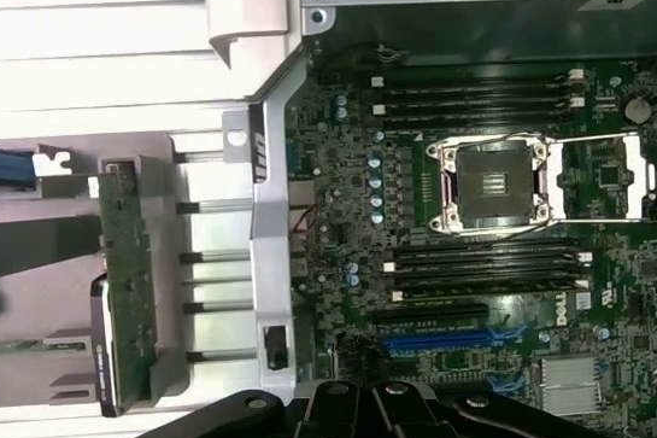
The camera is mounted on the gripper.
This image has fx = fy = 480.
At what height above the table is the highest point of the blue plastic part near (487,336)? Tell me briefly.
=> Its top is 3.0 centimetres up.
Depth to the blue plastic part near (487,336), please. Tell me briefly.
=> Maybe 36.3 centimetres.
